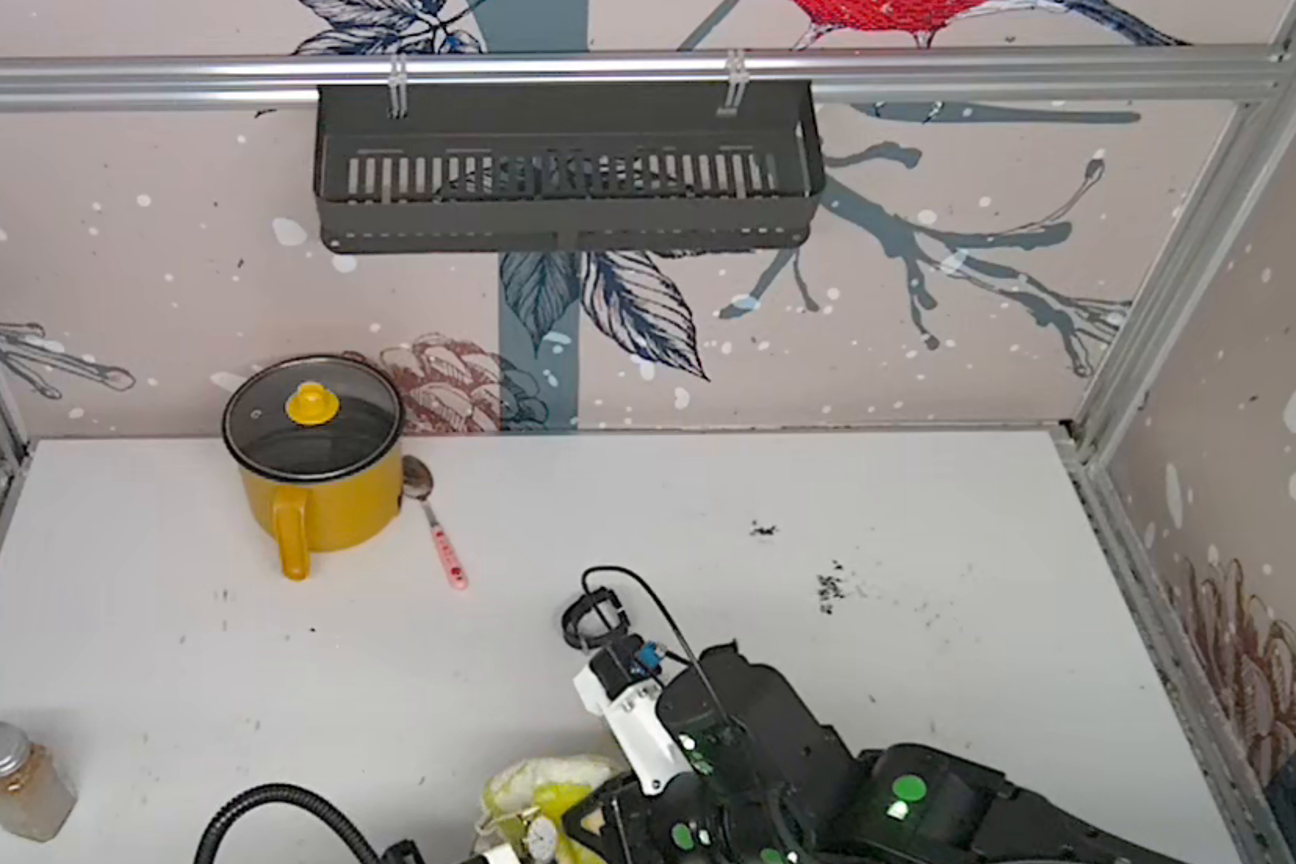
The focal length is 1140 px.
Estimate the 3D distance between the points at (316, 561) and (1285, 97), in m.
0.922
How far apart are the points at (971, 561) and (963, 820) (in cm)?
65.8
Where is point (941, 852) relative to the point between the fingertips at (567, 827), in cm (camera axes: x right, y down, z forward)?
15.8, -4.8, -23.3
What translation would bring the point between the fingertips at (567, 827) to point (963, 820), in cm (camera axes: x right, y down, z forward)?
17.0, -6.2, -22.8
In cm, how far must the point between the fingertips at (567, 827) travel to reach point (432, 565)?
40.7
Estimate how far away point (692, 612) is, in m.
1.100
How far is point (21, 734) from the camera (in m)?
0.884
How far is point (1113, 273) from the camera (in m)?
1.115
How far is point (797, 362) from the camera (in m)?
1.206
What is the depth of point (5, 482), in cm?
126.2
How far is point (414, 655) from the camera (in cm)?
107.3
